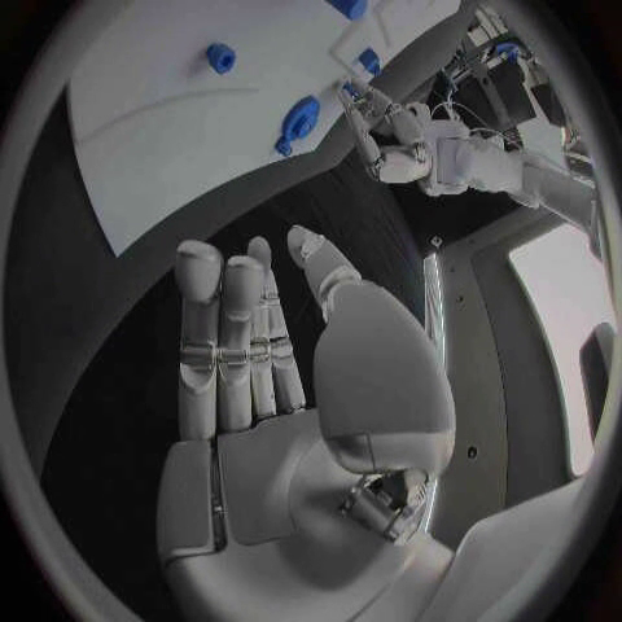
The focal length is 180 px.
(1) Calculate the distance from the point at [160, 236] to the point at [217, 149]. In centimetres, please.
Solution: Around 11.2 centimetres.
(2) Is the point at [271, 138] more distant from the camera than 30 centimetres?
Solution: No.
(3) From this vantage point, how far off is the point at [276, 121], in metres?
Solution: Around 0.157 metres.
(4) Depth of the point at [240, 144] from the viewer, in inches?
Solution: Around 5.8 inches.
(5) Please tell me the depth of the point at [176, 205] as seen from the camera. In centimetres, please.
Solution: Around 13.9 centimetres.
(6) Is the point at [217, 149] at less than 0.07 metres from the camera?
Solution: No.
